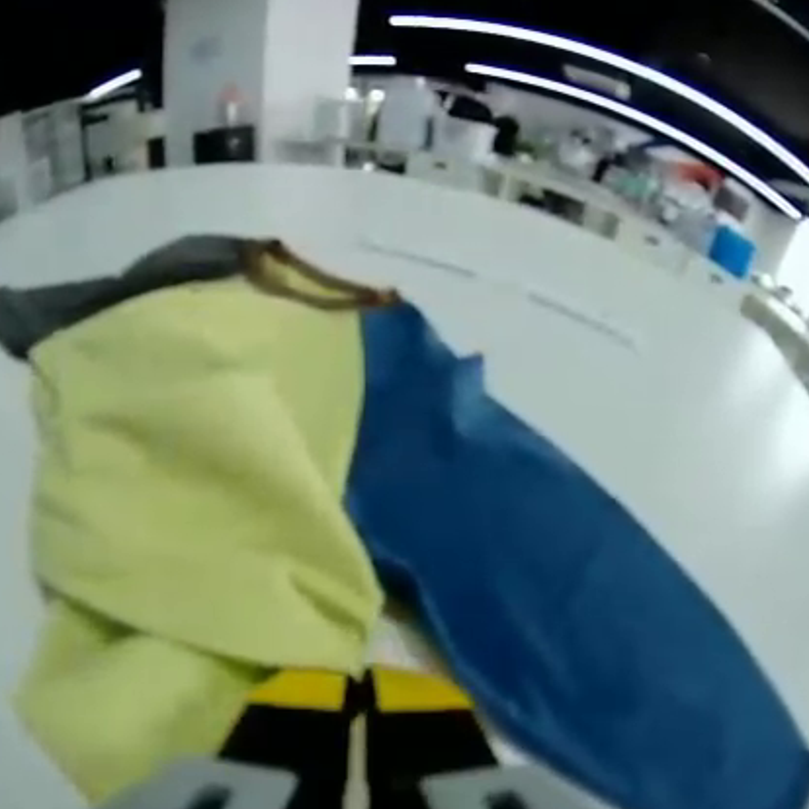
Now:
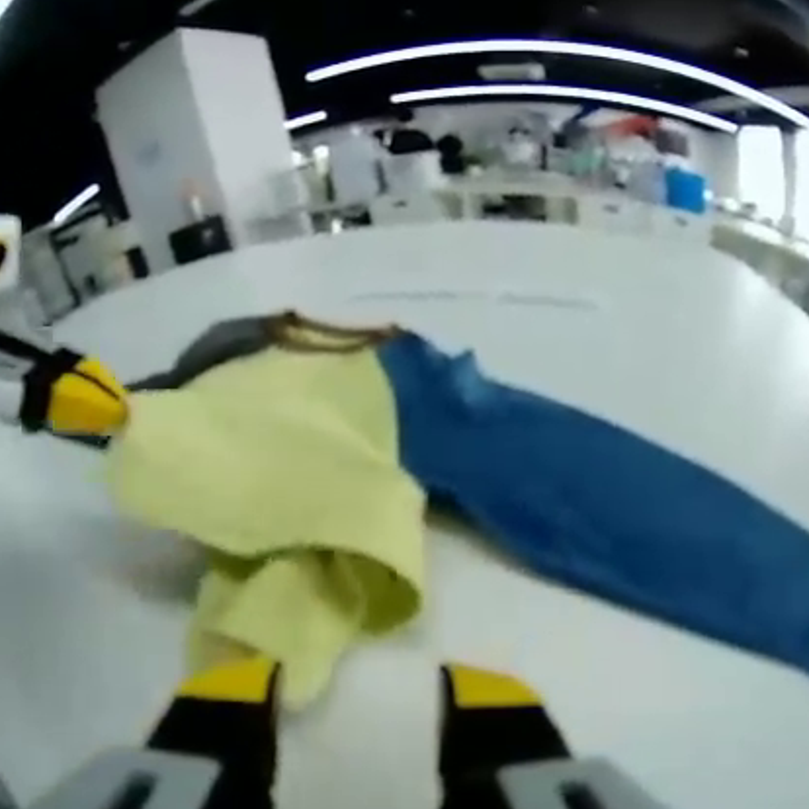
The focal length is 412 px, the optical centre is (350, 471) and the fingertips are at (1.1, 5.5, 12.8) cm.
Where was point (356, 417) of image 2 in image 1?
[308, 395]
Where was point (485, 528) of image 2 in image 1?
[436, 632]
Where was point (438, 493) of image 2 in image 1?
[385, 560]
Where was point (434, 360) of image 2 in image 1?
[434, 352]
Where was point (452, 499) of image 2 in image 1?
[405, 577]
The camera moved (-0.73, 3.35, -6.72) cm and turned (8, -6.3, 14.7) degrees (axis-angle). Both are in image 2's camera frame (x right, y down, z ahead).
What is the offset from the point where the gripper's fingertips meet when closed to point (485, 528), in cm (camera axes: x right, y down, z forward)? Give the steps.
Same point in image 1: (436, 632)
Lens distortion: small
With the camera's turn undone = (436, 632) rotated by (-8, 6.3, -14.7) degrees = (542, 673)
Shift in y = 673 - 528 = 145 px
Pixels from centre = 673 - 471 = 202 px
Depth = (focal length · move down - pixels from centre · move ahead) / shift = (412 · 3.35 - 202 · (-6.72)) / 145 = (1380.2 - (-1357.44)) / 145 = 2737.64 / 145 = 18.9 cm
Right of the camera ≈ 6.5 cm
Down from the camera ≈ 2.7 cm
From the fingertips = (right, down, depth) - fingertips = (6.5, 2.7, 18.9) - (1.1, 5.5, 12.8) = (5.4, -2.8, 6.1) cm
Would the fingertips close on that exact spot? no
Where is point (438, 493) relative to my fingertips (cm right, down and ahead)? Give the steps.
Same point in image 1: (385, 560)
Lens distortion: small
With the camera's turn undone = (385, 560) rotated by (-8, 6.3, -14.7) degrees = (464, 606)
Shift in y = 606 - 493 = 113 px
Pixels from centre = 606 - 471 = 135 px
Depth = (focal length · move down - pixels from centre · move ahead) / shift = (412 · 3.35 - 135 · (-6.72)) / 113 = (1380.2 - (-907.2)) / 113 = 2287.4 / 113 = 20.2 cm
Right of the camera = (x - centre x) · depth / focal length = (438 - 350) · 20.2 / 412 = 4.3 cm
Down from the camera = (y - centre y) · depth / focal length = (493 - 471) · 20.2 / 412 = 1.1 cm
From the fingertips = (right, down, depth) - fingertips = (4.3, 1.1, 20.2) - (1.1, 5.5, 12.8) = (3.2, -4.4, 7.4) cm
Would the fingertips close on that exact spot? no
